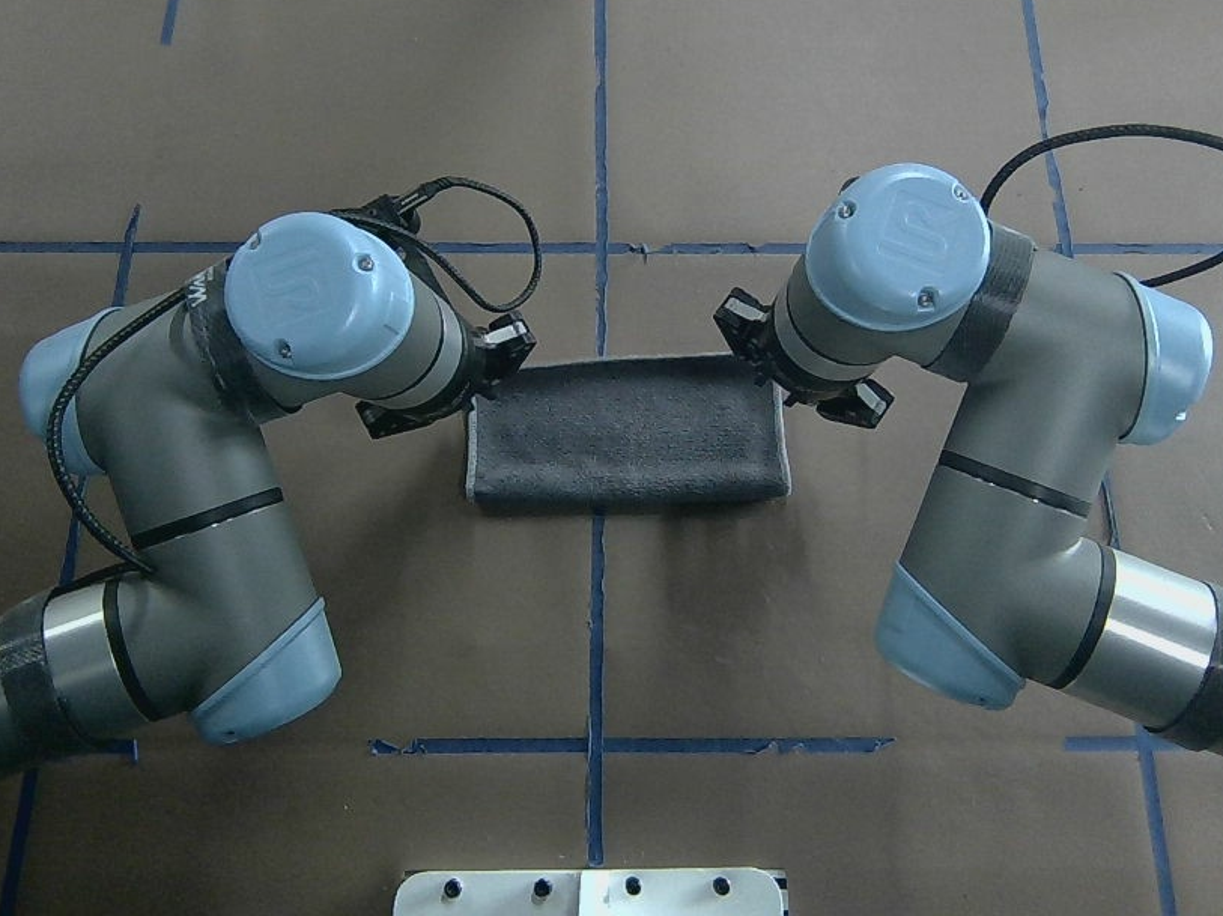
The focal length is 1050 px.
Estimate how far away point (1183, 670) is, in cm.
48.0
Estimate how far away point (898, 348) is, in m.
0.523
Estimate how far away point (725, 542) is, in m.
0.812
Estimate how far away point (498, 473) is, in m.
0.812
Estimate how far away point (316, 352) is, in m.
0.476
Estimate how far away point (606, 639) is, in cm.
78.5
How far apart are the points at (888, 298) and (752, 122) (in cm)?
50.3
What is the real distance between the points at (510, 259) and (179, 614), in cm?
46.1
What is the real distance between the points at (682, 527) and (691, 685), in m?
0.118
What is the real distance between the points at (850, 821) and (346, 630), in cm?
39.0
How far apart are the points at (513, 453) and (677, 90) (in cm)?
37.0
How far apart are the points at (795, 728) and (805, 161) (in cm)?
47.7
